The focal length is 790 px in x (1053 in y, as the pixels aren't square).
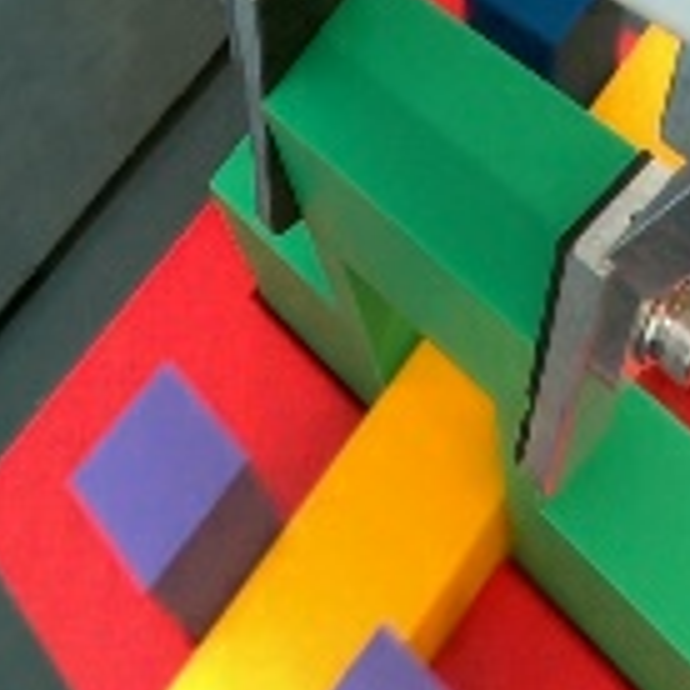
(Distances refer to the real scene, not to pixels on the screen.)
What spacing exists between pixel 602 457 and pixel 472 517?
3.1cm

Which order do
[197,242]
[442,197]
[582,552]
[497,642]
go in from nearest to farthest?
[442,197] → [582,552] → [497,642] → [197,242]

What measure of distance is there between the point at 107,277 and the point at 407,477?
197mm

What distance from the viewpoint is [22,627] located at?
0.931 feet

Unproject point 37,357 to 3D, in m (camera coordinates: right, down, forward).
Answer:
(-0.128, 0.005, 0.331)

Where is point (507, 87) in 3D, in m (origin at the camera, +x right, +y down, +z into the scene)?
(0.030, -0.035, 0.145)

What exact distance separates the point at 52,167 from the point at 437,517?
9.18 inches

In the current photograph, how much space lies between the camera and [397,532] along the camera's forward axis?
0.18m

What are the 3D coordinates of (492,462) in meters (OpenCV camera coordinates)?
(0.035, 0.021, 0.184)

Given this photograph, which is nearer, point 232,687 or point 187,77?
point 232,687

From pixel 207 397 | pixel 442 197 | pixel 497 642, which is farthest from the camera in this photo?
pixel 207 397

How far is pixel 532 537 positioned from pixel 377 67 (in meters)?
0.09

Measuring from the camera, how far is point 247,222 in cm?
22.6

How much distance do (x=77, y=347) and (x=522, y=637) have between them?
21.4cm

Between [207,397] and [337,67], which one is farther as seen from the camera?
[207,397]

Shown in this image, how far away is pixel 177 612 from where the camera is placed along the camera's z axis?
0.575 ft

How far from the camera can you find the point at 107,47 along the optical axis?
1.145ft

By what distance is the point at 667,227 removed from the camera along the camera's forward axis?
0.10 metres

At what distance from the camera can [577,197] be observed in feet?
0.44

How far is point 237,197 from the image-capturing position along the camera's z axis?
0.23m

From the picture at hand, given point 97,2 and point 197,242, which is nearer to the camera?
point 197,242

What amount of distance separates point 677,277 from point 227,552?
0.11 m

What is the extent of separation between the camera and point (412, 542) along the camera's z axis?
0.18 metres
